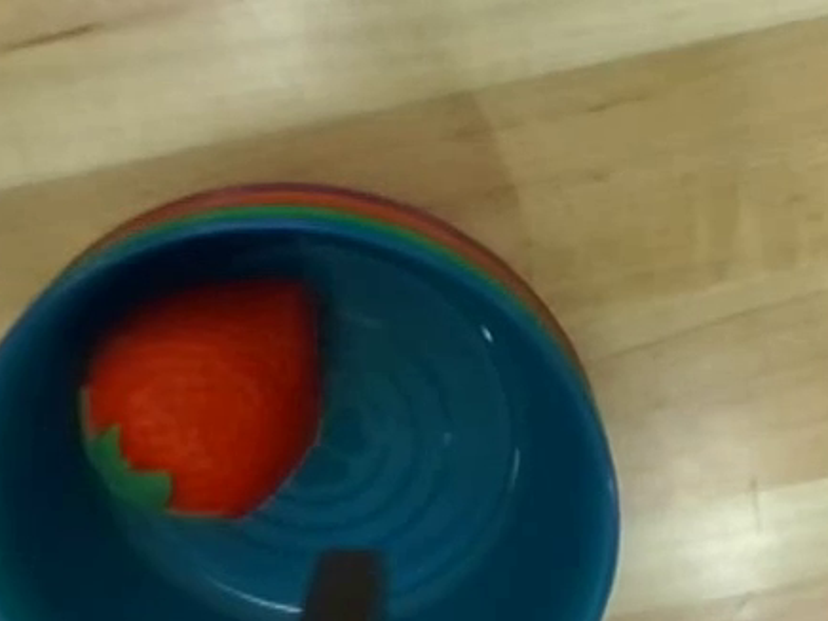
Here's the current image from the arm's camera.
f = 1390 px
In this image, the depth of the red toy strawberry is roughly 25.7 cm.
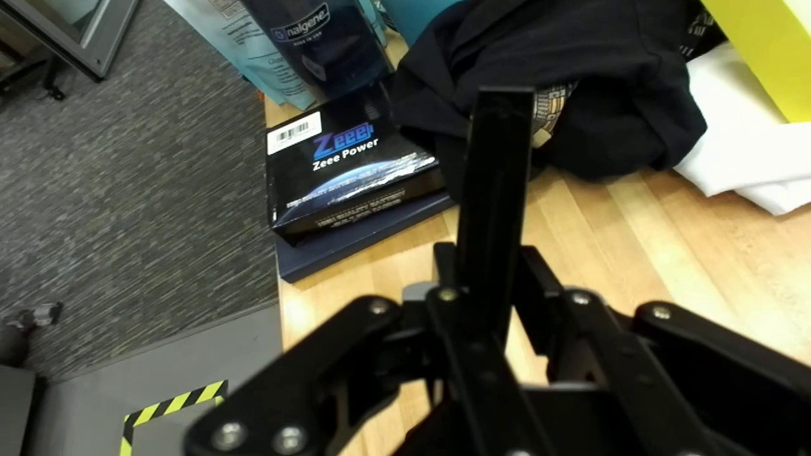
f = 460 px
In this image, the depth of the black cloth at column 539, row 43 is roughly 35.7 cm.
